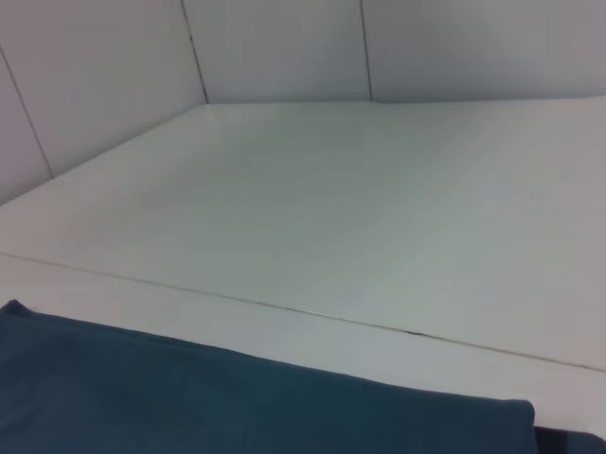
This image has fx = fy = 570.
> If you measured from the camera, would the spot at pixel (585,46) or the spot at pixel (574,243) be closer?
The spot at pixel (574,243).
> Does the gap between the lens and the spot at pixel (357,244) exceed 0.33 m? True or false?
True.
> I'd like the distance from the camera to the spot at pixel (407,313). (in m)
Approximately 0.473 m.
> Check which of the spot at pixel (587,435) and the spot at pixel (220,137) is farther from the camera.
The spot at pixel (220,137).
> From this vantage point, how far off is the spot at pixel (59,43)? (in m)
Approximately 0.950 m.
